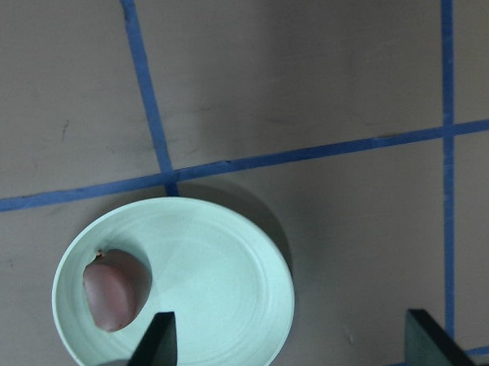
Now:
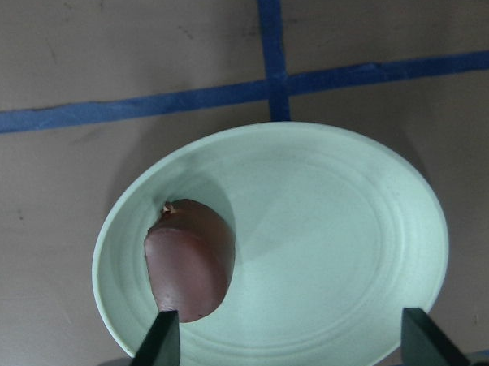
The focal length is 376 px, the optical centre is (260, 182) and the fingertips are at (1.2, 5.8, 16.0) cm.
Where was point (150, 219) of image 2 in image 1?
[90, 261]
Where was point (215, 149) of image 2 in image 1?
[130, 215]
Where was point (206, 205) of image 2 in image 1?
[129, 253]
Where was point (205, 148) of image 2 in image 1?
[121, 214]
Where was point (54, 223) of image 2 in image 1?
[32, 268]
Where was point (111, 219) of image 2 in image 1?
[64, 260]
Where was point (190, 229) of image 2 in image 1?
[113, 265]
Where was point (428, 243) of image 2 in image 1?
[281, 274]
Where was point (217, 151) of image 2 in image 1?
[132, 216]
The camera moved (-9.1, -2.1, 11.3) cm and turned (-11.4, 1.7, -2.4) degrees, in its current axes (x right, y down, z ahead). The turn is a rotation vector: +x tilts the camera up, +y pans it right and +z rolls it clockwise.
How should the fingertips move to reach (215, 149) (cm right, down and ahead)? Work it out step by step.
Same point in image 1: (130, 215)
Lens distortion: small
With the camera's turn undone = (130, 215) rotated by (11.4, -1.7, 2.4) degrees = (117, 134)
Parallax in x = 117 − 215 = -98 px
Pixels from centre = 117 − 260 = -143 px
Depth = (focal length × move right − pixels from centre × move ahead) ÷ parallax = (376 × (-9.1) − (-143) × 11.3) ÷ (-98) = (-3421.6 − (-1615.9)) ÷ (-98) = -1805.7 ÷ (-98) = 18.4 cm
Right of the camera = (x − centre x) × depth ÷ focal length = (215 − 260) × 18.4 ÷ 376 = -2.2 cm
Down from the camera = (y − centre y) × depth ÷ focal length = (149 − 182) × 18.4 ÷ 376 = -1.6 cm
Offset = (right, down, depth) − fingertips = (-2.2, -1.6, 18.4) − (1.2, 5.8, 16.0) = (-3.4, -7.4, 2.4) cm
Between the fingers? no
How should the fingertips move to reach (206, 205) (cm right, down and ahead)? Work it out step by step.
Same point in image 1: (129, 253)
Lens distortion: small
With the camera's turn undone = (129, 253) rotated by (11.4, -1.7, 2.4) degrees = (117, 172)
Parallax in x = 117 − 206 = -89 px
Pixels from centre = 117 − 260 = -143 px
Depth = (focal length × move right − pixels from centre × move ahead) ÷ parallax = (376 × (-9.1) − (-143) × 11.3) ÷ (-89) = (-3421.6 − (-1615.9)) ÷ (-89) = -1805.7 ÷ (-89) = 20.3 cm
Right of the camera = (x − centre x) × depth ÷ focal length = (206 − 260) × 20.3 ÷ 376 = -2.9 cm
Down from the camera = (y − centre y) × depth ÷ focal length = (205 − 182) × 20.3 ÷ 376 = 1.2 cm
Offset = (right, down, depth) − fingertips = (-2.9, 1.2, 20.3) − (1.2, 5.8, 16.0) = (-4.1, -4.6, 4.3) cm
Between the fingers? no
